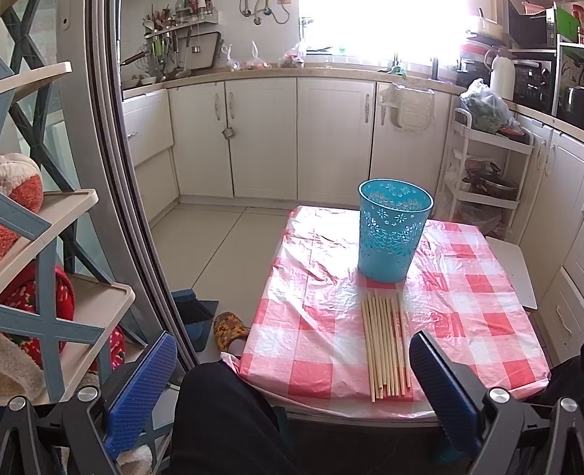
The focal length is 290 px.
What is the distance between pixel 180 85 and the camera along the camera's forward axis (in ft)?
4.304

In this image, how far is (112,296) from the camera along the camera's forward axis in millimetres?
365

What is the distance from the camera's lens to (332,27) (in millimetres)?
1493

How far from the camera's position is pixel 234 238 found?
141.5 cm

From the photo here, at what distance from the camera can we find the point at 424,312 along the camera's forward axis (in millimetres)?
439

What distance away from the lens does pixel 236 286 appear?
113.2 centimetres

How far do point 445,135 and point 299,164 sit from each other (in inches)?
30.04

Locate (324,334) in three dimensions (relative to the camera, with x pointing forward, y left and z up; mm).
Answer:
(408, -48, -143)

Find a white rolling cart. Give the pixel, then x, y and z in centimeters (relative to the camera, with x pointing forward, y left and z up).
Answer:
(488, 172), at (111.1, -92.1, 32.0)

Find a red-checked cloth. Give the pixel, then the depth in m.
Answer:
(472, 318), 0.418 m

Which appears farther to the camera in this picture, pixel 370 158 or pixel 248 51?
pixel 248 51

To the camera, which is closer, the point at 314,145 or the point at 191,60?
the point at 314,145

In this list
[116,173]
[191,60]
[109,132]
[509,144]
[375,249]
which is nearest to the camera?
[109,132]

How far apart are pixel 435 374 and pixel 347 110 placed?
1359 millimetres

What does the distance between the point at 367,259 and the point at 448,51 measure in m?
1.767

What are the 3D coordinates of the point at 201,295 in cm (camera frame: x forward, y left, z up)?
(108.2, 35.7, -22.7)

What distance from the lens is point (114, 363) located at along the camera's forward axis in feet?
1.203

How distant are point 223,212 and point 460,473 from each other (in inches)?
64.32

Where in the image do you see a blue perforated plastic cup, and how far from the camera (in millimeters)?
[392,230], 438 millimeters

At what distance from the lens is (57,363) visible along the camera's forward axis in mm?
219
